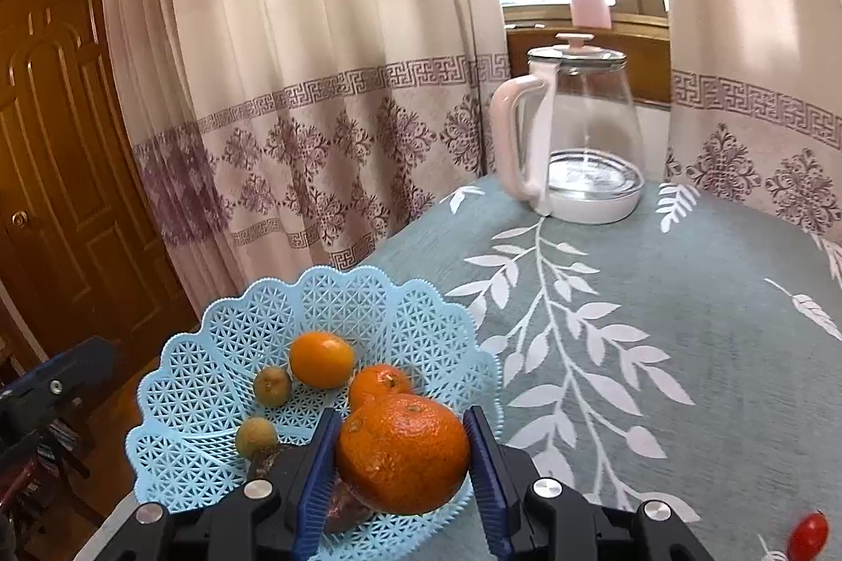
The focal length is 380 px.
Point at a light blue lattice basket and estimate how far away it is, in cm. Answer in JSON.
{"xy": [196, 399], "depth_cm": 22.4}
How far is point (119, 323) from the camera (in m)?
1.386
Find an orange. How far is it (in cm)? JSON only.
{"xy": [404, 451], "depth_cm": 9.6}
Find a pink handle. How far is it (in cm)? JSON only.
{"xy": [509, 92], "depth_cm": 29.4}
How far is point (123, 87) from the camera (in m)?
0.877
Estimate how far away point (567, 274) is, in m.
0.305
